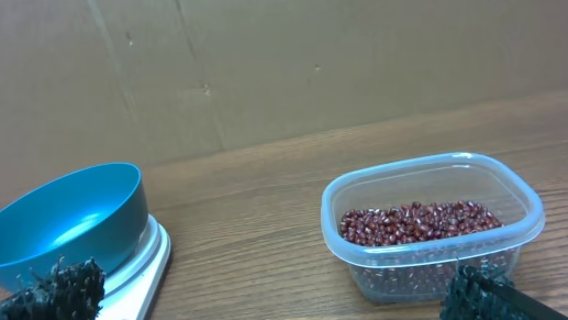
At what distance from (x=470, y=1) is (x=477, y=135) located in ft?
0.67

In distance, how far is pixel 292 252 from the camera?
1.231 ft

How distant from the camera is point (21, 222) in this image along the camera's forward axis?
0.39m

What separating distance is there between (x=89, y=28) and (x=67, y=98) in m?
0.14

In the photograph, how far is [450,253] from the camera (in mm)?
241

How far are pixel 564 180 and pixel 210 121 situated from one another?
50.1 cm

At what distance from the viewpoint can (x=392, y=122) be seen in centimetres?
59.4

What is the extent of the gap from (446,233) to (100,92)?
580mm

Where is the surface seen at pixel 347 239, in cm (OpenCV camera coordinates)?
(5.5, 6.8, 31.0)

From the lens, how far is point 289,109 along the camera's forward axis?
61.2cm

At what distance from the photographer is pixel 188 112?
24.49 inches

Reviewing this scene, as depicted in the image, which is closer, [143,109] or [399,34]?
[399,34]

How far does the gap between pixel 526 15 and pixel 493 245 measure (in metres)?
0.46

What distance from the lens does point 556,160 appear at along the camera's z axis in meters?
0.41

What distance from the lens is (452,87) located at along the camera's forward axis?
0.58 meters

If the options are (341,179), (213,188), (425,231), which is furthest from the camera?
(213,188)

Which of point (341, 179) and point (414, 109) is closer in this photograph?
point (341, 179)

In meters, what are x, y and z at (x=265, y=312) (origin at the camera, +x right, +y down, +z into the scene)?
(-0.017, 0.135, 0.317)

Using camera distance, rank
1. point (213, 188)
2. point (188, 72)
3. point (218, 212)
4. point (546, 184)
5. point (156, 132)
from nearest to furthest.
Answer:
point (546, 184), point (218, 212), point (213, 188), point (188, 72), point (156, 132)

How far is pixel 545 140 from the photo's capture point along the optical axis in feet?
1.47

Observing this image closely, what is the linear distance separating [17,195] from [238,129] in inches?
18.44

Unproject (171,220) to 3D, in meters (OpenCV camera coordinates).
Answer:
(-0.152, 0.082, 0.482)

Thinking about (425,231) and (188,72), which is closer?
(425,231)
